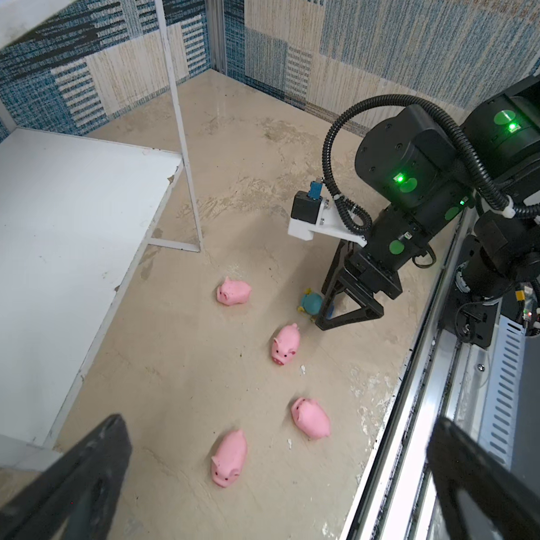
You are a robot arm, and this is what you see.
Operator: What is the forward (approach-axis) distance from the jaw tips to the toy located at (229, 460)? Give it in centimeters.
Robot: approx. 12.9 centimeters
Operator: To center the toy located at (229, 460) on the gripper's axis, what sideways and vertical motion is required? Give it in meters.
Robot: left by 0.051 meters, down by 0.219 meters
